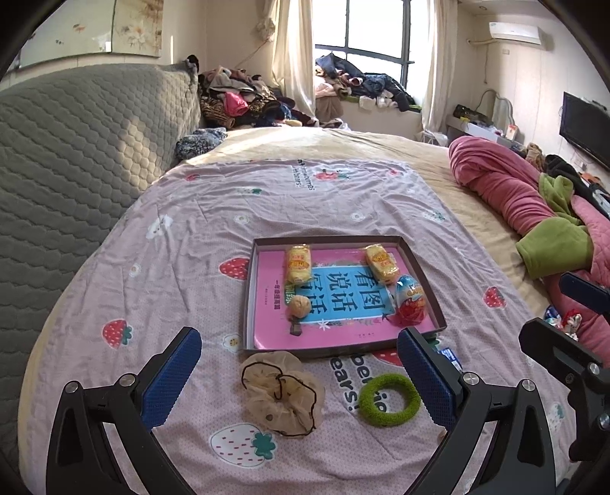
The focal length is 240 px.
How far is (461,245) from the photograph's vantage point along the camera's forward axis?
1.634 feet

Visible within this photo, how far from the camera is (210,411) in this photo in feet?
0.77

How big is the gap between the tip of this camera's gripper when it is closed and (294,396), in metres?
0.16

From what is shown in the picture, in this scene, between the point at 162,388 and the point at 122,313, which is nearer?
the point at 162,388

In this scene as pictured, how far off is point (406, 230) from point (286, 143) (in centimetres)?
85.0

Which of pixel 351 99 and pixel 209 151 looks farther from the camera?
pixel 351 99

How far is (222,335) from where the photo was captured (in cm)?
32.8

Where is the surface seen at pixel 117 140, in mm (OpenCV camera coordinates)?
(-645, -424, 555)

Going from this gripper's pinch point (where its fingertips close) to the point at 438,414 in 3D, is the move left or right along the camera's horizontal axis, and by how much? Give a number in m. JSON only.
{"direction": "right", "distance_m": 0.051}

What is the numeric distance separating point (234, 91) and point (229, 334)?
178.6cm

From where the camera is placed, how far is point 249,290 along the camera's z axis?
0.37m

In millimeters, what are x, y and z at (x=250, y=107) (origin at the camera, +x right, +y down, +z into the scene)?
(-383, -1152, 1463)

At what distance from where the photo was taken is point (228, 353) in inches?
11.98

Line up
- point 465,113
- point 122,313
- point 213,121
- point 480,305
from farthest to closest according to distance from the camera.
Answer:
point 465,113 → point 213,121 → point 480,305 → point 122,313

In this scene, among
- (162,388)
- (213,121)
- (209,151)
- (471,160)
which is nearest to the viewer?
(162,388)

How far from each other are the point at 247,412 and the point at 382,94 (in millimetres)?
3058

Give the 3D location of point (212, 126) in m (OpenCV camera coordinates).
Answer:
(-0.633, -0.956, 1.388)

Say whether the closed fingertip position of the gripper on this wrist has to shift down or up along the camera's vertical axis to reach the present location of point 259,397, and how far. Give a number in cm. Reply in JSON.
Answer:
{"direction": "down", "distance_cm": 11.5}

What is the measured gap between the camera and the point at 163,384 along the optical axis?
69mm

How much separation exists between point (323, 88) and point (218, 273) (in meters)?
2.50

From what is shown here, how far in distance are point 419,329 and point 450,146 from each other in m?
0.96

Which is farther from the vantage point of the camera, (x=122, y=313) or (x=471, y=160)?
(x=471, y=160)

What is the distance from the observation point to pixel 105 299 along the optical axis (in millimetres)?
335

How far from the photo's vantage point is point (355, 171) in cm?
77.6

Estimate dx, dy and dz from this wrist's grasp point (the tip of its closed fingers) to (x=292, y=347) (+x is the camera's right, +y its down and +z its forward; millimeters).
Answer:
(-13, 87, 187)

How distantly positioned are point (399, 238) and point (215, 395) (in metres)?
0.44

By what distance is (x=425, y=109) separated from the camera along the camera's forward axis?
6.940 ft
